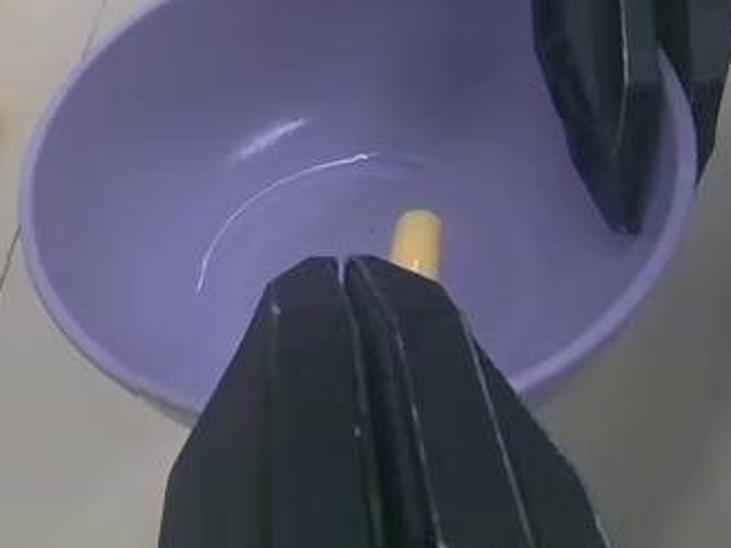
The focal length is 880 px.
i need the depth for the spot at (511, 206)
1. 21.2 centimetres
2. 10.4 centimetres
1
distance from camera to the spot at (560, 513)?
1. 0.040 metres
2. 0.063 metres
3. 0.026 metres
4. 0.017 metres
2
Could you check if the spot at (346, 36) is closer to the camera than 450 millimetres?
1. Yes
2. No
1
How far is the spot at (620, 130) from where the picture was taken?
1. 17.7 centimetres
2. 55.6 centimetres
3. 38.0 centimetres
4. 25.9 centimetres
1
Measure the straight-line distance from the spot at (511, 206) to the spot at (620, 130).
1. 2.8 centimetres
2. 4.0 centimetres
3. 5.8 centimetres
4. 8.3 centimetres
2
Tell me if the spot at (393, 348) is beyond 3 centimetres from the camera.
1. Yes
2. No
1
